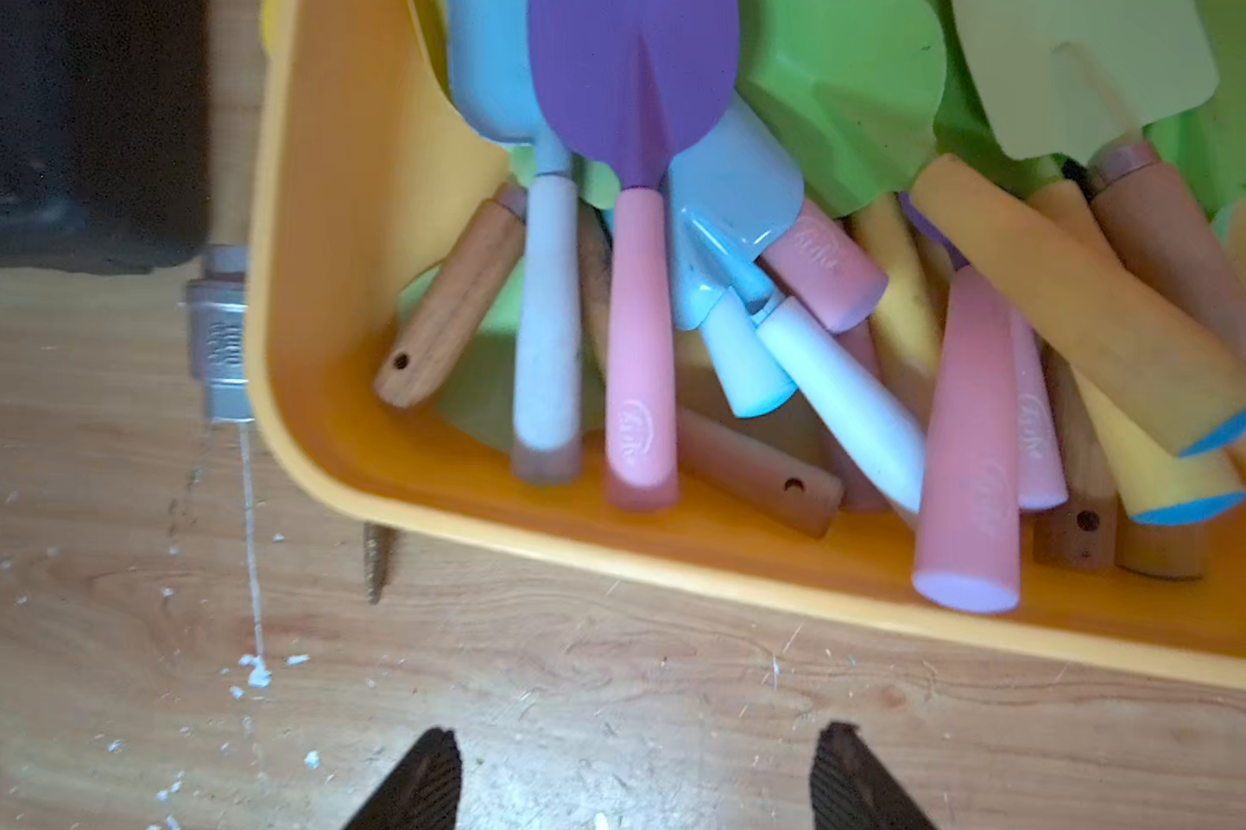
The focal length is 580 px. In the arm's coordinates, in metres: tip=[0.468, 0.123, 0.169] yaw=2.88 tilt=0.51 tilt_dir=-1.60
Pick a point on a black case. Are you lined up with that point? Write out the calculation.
Black case: at (13, 40)
Spot straight below the gripper: (686, 570)
Offset right in the image ≈ -0.237 m
Offset up in the image ≈ 0.182 m
Image right, in the arm's axes = (cos(yaw), sin(yaw)) = (cos(2.88), sin(2.88)) = (-0.966, 0.259)
Image up, in the arm's axes = (-sin(yaw), cos(yaw)) = (-0.259, -0.966)
Move = offset right × image right + offset up × image up = -0.237 × (-0.966, 0.259) + 0.182 × (-0.259, -0.966) = (0.182, -0.237) m
Goal = tip + move = (0.468, 0.123) + (0.182, -0.237) = (0.650, -0.114) m
Length of the move = √(0.182² + (-0.237)²) = 0.299 m
Lined up (within 0.02 m)? 0.299 ≥ 0.02, so no
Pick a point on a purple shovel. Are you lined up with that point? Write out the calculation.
Purple shovel: at (635, 40)
Spot straight below the gripper: (686, 570)
Offset right in the image ≈ -0.015 m
Offset up in the image ≈ 0.175 m
Image right, in the arm's axes = (cos(yaw), sin(yaw)) = (cos(2.88), sin(2.88)) = (-0.966, 0.259)
Image up, in the arm's axes = (-sin(yaw), cos(yaw)) = (-0.259, -0.966)
Move = offset right × image right + offset up × image up = -0.015 × (-0.966, 0.259) + 0.175 × (-0.259, -0.966) = (-0.031, -0.173) m
Goal = tip + move = (0.468, 0.123) + (-0.031, -0.173) = (0.437, -0.050) m
Length of the move = √((-0.031)² + (-0.173)²) = 0.176 m
Lined up (within 0.02 m)? 0.176 ≥ 0.02, so no
